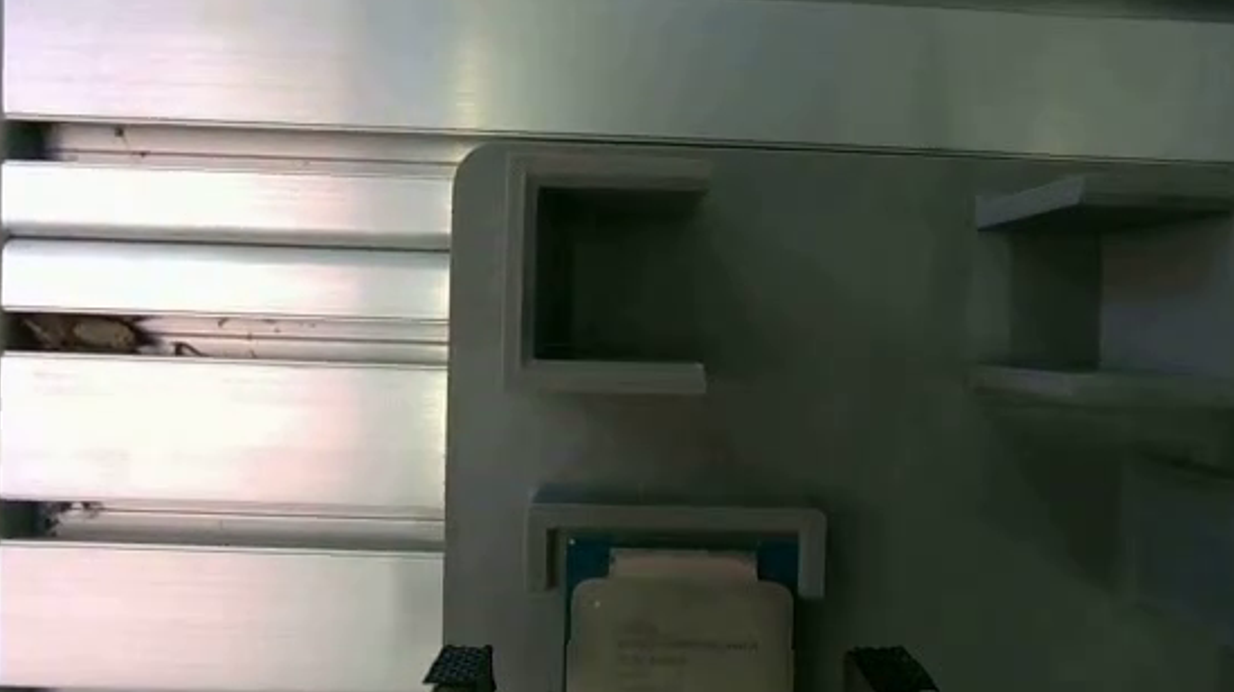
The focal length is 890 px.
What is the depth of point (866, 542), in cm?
18.4
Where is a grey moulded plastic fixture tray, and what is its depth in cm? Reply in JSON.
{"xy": [1124, 277], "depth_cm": 17.5}
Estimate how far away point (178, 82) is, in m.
0.184
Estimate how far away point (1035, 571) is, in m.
0.186
